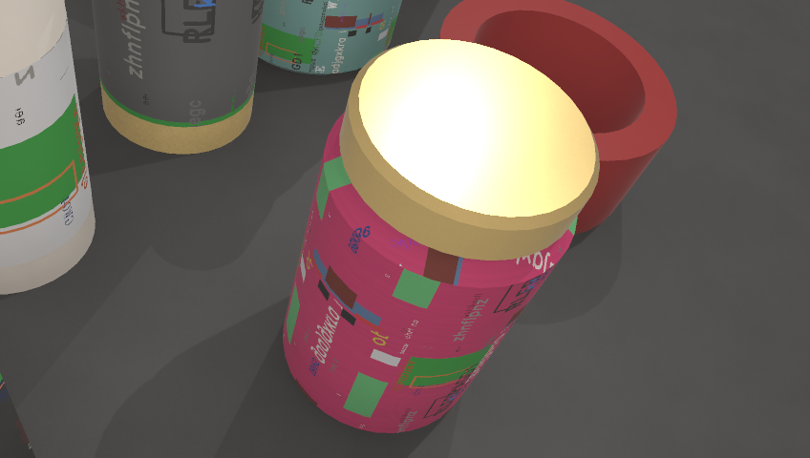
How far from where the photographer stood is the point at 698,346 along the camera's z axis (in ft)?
0.934

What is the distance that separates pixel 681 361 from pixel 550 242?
0.484 ft

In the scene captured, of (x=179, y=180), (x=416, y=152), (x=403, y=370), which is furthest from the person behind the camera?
(x=179, y=180)

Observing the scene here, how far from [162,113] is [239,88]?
30 millimetres

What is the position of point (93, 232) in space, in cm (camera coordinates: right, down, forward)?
(-10.8, 0.1, 24.6)

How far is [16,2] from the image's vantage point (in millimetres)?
159

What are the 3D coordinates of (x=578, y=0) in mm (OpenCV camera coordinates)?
(104, -138, 427)

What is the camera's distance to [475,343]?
184 mm

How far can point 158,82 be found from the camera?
250 mm

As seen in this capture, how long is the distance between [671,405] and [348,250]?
0.161m

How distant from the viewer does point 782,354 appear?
0.293 metres

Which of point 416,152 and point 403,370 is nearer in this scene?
point 416,152

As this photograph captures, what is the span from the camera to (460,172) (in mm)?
151

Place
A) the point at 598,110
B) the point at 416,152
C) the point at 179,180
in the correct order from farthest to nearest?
the point at 598,110
the point at 179,180
the point at 416,152

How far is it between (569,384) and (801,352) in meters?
0.113

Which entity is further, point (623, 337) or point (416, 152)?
point (623, 337)

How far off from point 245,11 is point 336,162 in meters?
0.103

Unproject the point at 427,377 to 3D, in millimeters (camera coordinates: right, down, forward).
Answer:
(6, 41, 194)

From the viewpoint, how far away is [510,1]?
317 mm

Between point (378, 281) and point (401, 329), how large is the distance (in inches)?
0.66

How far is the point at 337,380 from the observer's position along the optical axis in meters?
0.205

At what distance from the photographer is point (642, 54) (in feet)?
1.039

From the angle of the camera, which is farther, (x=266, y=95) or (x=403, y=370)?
(x=266, y=95)
